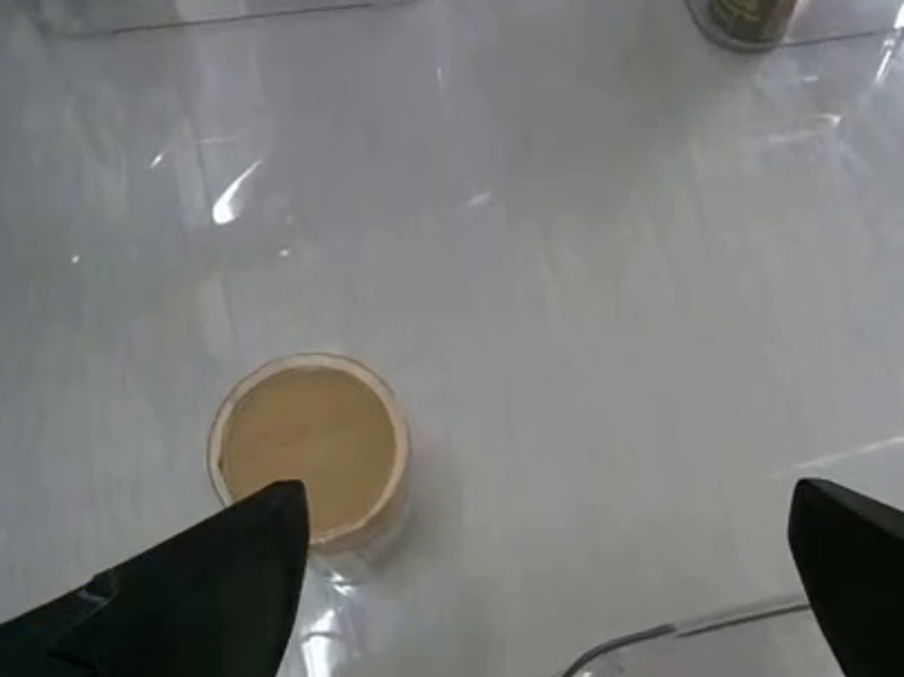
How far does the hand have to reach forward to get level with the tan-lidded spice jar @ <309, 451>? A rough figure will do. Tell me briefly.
Still 10 cm.

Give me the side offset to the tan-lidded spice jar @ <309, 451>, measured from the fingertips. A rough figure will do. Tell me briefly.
Should be 7 cm left.

